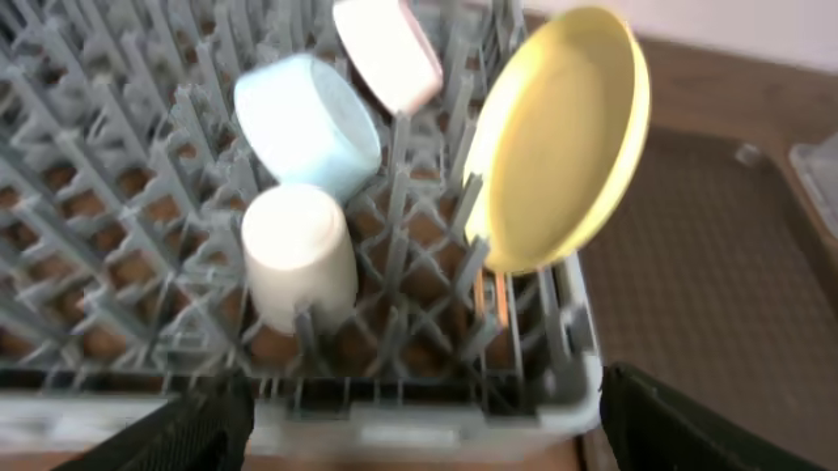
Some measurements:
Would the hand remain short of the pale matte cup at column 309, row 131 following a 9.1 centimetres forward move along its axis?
yes
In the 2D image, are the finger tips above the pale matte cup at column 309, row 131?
no
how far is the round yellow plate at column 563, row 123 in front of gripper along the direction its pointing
24.1 centimetres
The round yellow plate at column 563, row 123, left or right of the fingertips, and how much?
right 10.3 centimetres
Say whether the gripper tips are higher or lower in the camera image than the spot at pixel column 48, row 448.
higher
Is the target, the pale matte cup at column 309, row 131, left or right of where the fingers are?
left
